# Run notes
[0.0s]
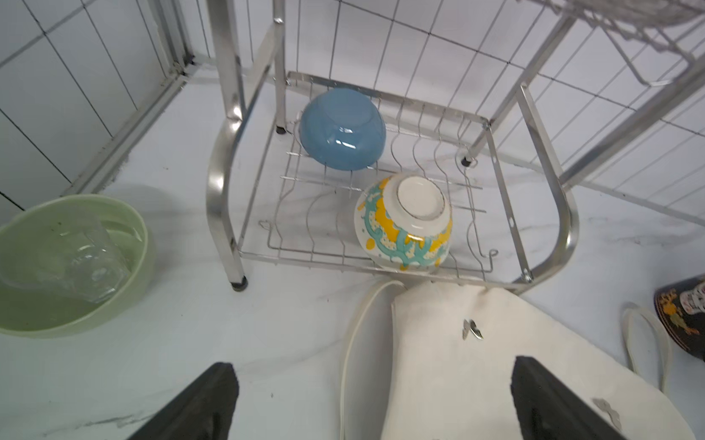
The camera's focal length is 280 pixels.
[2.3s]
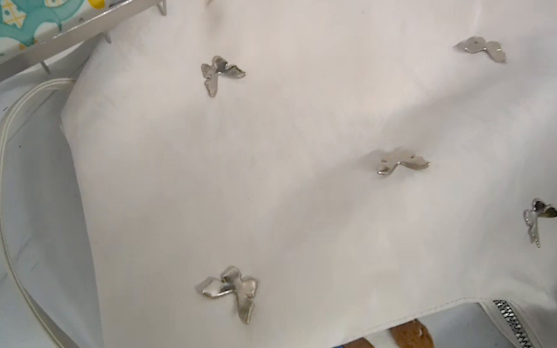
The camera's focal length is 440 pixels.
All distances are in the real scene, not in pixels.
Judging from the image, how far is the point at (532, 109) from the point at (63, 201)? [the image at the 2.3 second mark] Approx. 26.1 cm.
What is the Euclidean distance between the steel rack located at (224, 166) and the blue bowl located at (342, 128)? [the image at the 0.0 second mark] Approx. 15.3 cm.
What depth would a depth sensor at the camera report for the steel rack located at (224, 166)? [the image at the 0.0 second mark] Approx. 20.2 cm.
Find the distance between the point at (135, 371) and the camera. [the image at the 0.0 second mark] Approx. 25.7 cm.
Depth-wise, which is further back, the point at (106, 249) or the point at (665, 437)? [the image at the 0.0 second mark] The point at (665, 437).
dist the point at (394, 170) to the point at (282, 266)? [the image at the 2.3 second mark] Approx. 7.4 cm.
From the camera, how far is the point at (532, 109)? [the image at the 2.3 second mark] Approx. 24.9 cm.
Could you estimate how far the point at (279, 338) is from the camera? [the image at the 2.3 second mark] Approx. 18.9 cm.
